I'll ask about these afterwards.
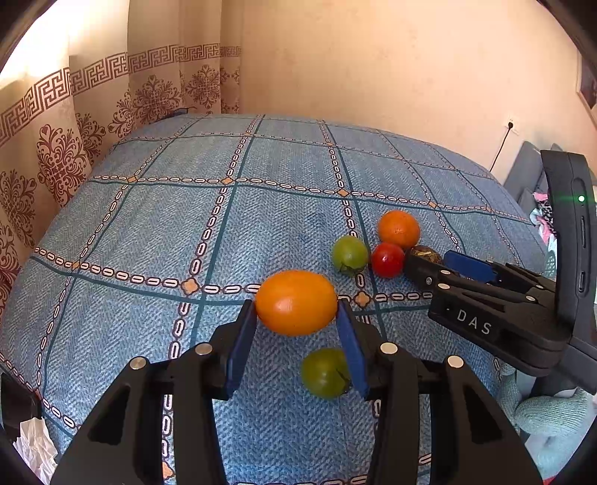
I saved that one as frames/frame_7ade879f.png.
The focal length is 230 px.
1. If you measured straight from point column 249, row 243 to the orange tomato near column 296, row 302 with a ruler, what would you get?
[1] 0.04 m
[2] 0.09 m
2
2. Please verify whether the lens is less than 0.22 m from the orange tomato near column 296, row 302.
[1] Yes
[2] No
1
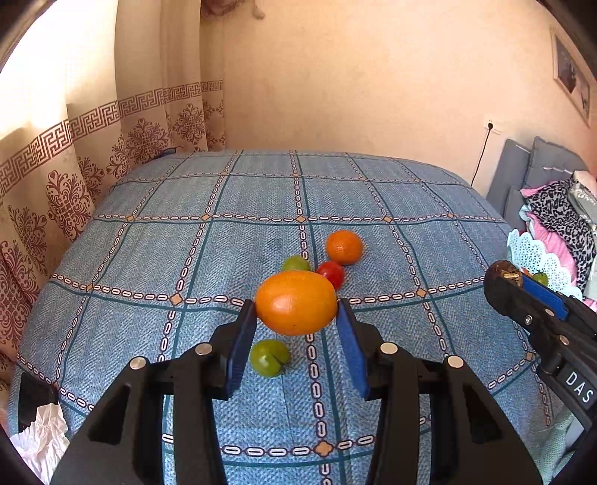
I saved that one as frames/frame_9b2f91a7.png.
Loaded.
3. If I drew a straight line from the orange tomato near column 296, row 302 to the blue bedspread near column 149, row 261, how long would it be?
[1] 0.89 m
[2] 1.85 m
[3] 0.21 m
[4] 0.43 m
3
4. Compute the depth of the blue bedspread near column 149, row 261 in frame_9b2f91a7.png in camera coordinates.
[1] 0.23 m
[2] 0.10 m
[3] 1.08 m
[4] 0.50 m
1
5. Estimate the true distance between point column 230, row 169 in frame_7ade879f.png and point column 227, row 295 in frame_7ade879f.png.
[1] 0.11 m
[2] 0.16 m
2
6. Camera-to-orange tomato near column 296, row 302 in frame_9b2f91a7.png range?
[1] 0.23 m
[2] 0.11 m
2
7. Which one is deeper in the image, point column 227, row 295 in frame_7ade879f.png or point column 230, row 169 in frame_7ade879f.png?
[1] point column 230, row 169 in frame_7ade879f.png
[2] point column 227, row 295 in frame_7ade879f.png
1
